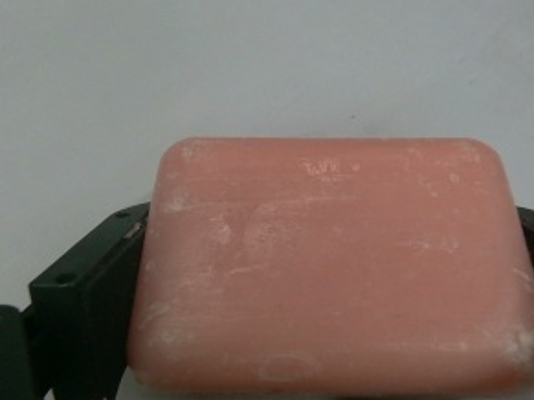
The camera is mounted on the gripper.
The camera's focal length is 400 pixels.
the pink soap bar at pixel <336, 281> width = 48mm
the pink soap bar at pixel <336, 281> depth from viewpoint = 71mm
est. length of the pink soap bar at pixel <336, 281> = 72mm
